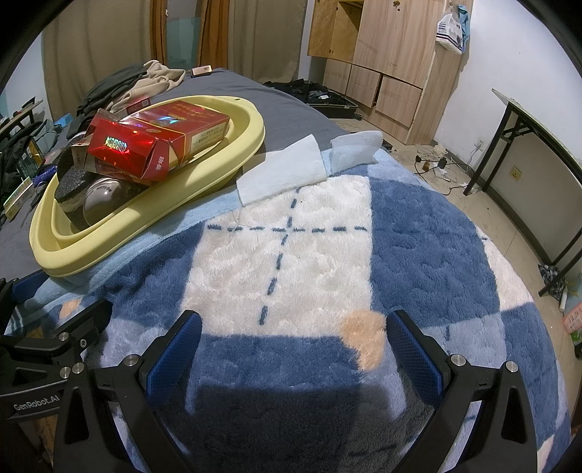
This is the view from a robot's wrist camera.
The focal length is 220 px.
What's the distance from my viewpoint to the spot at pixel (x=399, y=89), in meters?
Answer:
That's 1.241 m.
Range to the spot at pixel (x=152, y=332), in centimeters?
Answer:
I'd say 11.2 cm.
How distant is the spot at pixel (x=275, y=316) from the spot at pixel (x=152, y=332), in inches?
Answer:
They're about 3.0 in apart.
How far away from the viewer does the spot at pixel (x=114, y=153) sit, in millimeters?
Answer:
About 104 mm from the camera.
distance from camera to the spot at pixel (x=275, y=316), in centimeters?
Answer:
Around 12.5 cm.
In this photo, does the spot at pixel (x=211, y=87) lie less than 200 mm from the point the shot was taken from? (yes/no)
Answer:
No
